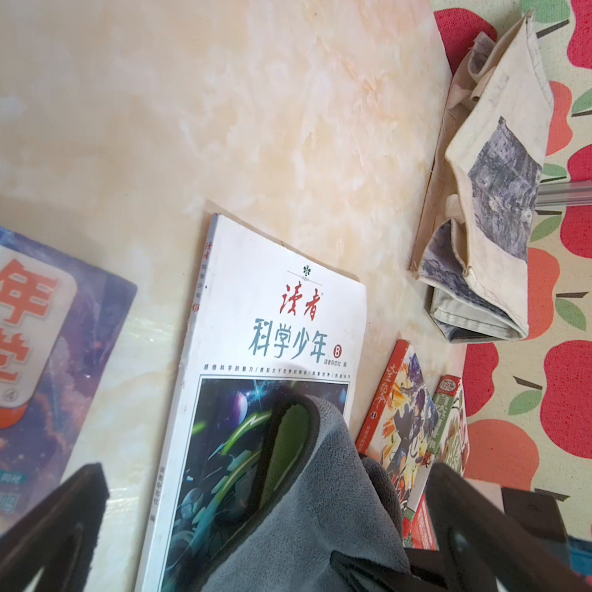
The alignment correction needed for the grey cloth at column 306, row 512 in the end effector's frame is 2.7 cm to the right and 13.8 cm down.
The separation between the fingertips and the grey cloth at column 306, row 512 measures 15.9 cm.
